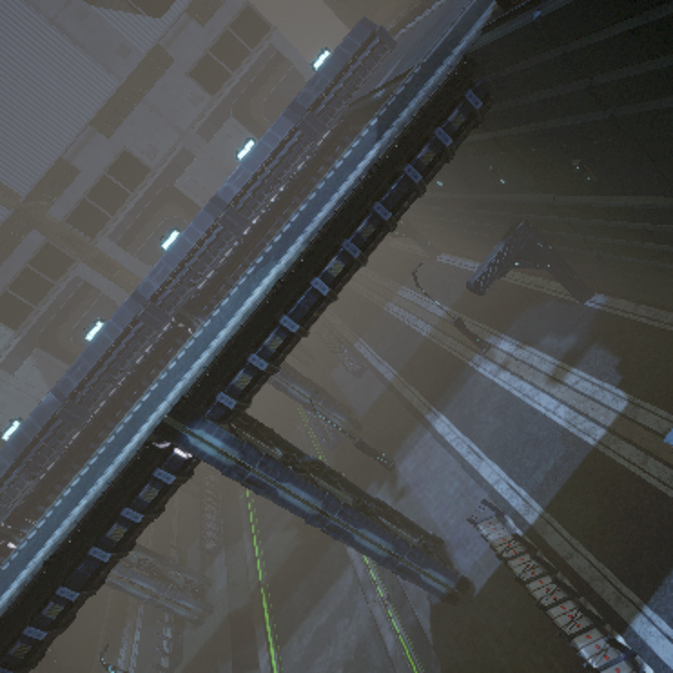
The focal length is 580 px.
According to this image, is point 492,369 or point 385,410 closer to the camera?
point 492,369

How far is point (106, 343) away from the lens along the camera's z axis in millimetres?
29851

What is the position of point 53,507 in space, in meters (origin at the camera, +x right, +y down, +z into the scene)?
(-8.87, 5.51, 20.19)

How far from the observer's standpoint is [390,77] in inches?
899

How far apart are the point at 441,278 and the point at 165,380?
942 inches

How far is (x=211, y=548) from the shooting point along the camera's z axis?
129ft

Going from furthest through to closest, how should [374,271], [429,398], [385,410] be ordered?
[374,271]
[385,410]
[429,398]

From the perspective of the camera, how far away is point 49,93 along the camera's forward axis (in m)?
49.6

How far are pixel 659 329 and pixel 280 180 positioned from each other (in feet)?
61.9

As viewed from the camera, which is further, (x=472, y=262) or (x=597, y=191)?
(x=472, y=262)

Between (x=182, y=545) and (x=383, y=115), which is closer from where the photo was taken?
(x=383, y=115)

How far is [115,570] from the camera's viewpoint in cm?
3291

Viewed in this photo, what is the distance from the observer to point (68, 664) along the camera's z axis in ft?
145

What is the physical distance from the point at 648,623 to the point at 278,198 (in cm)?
2405

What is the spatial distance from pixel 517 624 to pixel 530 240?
1427cm

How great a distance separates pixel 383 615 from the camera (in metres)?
23.1

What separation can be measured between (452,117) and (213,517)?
35.3m

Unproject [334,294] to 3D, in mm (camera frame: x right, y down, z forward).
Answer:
(58, -1160, 16561)

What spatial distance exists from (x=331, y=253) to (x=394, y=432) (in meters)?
16.2

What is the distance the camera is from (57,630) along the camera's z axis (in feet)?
56.1

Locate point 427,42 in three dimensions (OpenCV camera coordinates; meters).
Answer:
(3.41, -10.68, 21.04)

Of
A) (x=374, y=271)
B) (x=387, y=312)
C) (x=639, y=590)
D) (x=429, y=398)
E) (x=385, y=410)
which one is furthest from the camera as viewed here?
(x=374, y=271)

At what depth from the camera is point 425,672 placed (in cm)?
2049
